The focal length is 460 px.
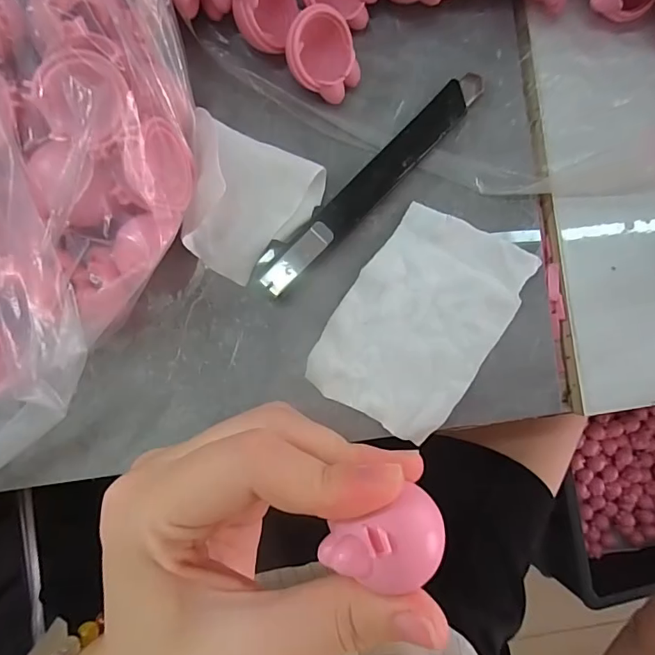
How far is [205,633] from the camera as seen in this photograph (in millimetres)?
127

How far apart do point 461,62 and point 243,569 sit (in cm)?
22.9

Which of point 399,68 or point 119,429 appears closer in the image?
point 119,429

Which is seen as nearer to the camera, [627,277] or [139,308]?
[139,308]

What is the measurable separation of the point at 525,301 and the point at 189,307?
0.481 feet

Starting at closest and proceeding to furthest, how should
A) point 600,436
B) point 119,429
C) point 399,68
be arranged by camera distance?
point 119,429
point 399,68
point 600,436

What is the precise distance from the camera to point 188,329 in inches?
7.48

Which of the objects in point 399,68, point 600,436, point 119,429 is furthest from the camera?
point 600,436

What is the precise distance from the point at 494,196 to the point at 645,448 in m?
0.91

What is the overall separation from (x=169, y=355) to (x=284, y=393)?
0.05 meters

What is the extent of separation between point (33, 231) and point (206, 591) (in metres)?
0.11

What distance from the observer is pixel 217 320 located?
0.19 meters

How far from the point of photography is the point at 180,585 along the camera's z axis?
125mm

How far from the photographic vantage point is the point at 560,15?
214 millimetres

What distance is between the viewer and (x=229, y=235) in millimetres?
190

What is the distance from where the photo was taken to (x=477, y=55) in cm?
20.9

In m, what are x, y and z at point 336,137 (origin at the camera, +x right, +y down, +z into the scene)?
(0.004, -0.082, 0.201)

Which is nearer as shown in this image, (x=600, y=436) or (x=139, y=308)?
(x=139, y=308)

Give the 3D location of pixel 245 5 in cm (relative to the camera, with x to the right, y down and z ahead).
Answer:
(-3.1, -12.1, 17.4)

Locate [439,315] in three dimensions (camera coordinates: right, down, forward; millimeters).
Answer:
(49, -5, 201)

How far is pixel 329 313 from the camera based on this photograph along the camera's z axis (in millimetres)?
196

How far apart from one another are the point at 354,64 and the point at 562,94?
3.97 inches

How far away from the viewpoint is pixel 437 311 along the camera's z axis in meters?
0.20
